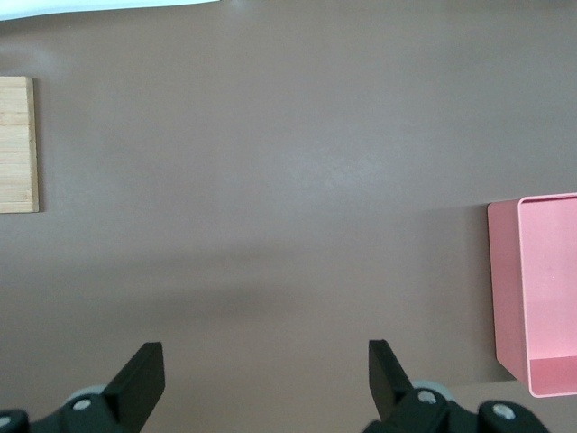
Relative to point (443, 402), point (379, 179) is further back by 54 cm.
Measured point to point, point (443, 402) and point (379, 179) are 56 cm apart.
The estimated distance from point (425, 186) to point (100, 68) is 63 cm.
From the lens, point (100, 68) is about 62 cm away.
Relative to the camera, point (315, 142) sits at a depth of 63 cm.
